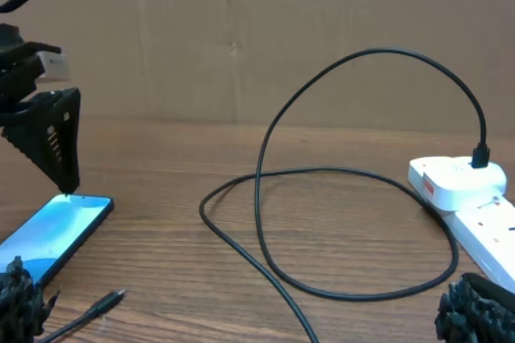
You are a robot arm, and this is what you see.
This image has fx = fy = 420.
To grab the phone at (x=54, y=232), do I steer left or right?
Left.
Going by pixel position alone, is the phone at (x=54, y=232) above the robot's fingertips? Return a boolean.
True.
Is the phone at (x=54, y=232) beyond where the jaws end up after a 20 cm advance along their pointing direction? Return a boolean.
true
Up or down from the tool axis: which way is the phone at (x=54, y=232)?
Down.
